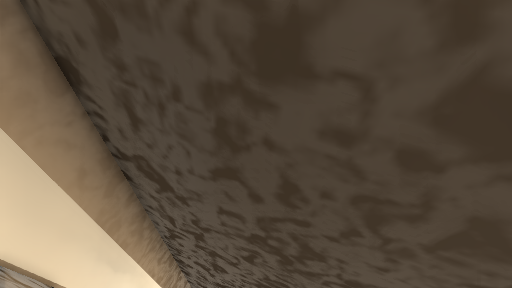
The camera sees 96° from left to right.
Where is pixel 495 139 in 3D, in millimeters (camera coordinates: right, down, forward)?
(100, -2, 97)

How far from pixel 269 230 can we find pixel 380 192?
0.435ft

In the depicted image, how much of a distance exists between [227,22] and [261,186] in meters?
0.126

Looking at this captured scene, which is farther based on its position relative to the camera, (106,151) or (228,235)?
(228,235)

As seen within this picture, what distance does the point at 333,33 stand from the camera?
0.312ft

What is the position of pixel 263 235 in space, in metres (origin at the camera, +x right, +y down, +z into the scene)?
(0.008, 0.102, 0.258)

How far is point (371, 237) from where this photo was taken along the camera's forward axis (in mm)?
179

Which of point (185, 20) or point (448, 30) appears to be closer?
point (448, 30)

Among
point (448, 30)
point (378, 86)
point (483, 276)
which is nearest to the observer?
point (448, 30)

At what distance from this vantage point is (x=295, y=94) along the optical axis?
0.398 ft

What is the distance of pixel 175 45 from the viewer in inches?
5.17

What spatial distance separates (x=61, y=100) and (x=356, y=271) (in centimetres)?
31.7

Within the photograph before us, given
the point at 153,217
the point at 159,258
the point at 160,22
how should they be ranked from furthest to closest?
the point at 159,258 → the point at 153,217 → the point at 160,22

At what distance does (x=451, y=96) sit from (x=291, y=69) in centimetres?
6.7

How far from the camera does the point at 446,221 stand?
0.452ft

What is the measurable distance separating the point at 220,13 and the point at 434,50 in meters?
0.090

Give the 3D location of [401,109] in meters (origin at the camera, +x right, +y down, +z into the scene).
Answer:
(0.066, -0.016, 0.104)

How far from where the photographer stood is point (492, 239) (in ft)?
0.436

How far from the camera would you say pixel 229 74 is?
0.426 feet

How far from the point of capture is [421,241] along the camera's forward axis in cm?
15.9

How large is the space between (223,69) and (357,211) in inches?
5.20

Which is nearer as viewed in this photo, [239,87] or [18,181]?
[239,87]

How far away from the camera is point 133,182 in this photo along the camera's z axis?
31.3 cm
